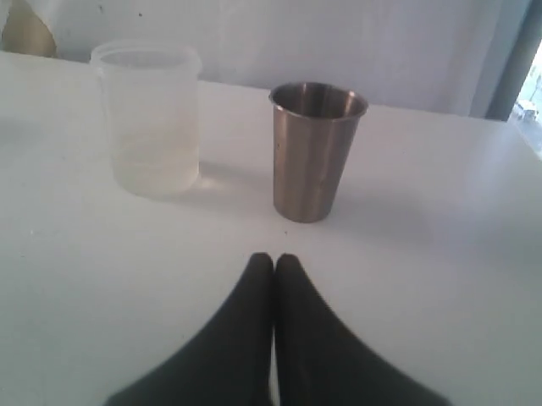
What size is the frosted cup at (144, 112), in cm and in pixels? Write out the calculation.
Actual span ≈ 16.2 cm
Endpoints: (142, 194), (146, 42)
Apparent span = sqrt((146 - 142)^2 + (194 - 42)^2) = 152 px
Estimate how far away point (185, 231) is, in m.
0.398
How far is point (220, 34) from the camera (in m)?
0.739
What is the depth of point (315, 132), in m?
0.348
